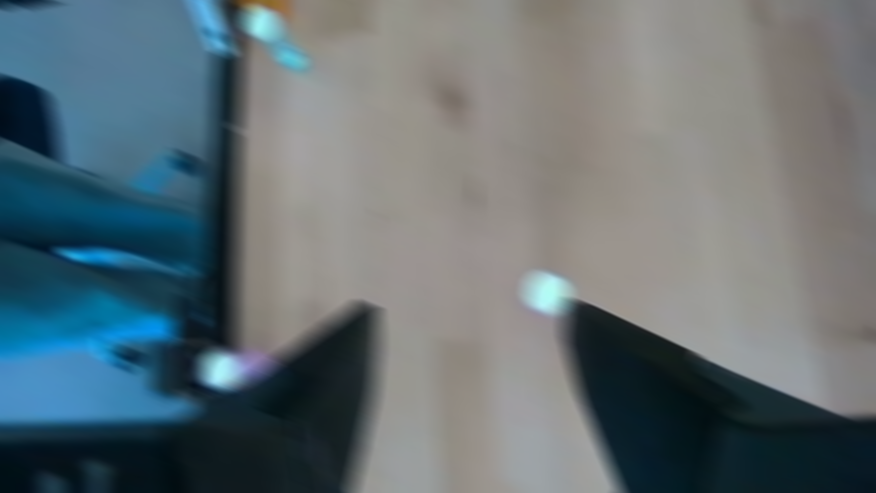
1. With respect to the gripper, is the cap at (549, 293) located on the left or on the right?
right
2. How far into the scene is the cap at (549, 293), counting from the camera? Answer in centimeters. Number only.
29.9
